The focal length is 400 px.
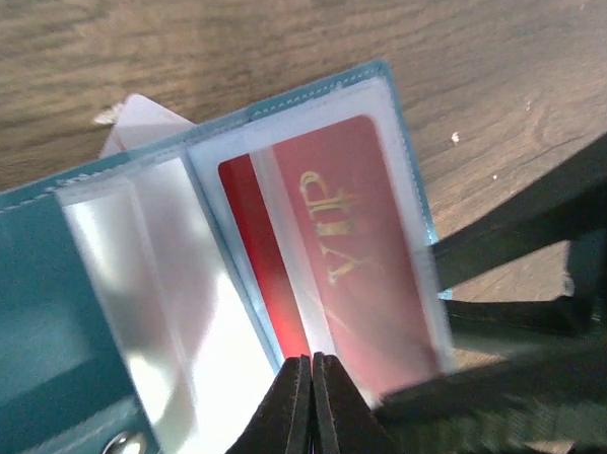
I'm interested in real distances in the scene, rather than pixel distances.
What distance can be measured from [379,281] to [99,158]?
0.273 ft

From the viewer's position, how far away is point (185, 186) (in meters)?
0.107

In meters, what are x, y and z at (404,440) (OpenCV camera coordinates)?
(0.018, 0.039, 0.071)

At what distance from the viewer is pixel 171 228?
0.107 m

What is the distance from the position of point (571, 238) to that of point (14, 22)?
147mm

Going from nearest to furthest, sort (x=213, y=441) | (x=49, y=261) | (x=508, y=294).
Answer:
(x=49, y=261)
(x=213, y=441)
(x=508, y=294)

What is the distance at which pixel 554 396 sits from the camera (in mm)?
56

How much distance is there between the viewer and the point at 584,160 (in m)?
0.096

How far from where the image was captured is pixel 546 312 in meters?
0.115

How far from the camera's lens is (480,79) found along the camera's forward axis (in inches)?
7.52

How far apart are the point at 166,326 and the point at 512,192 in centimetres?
18.4

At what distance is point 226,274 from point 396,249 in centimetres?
5.0

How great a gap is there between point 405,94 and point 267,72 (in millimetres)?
63

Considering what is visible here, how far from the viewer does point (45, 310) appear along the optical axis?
0.098 m

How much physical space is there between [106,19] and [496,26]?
0.582 feet

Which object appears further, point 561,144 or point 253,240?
point 561,144

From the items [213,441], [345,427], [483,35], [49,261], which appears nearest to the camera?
[345,427]

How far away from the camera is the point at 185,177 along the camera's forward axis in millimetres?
107

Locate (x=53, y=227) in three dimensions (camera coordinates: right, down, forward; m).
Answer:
(-0.061, 0.000, 0.096)

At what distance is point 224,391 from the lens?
12.1 centimetres

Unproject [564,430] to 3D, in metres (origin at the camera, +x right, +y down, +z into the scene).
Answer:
(0.040, 0.031, 0.059)

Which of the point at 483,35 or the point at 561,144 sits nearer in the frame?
the point at 483,35

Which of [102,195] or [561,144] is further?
[561,144]
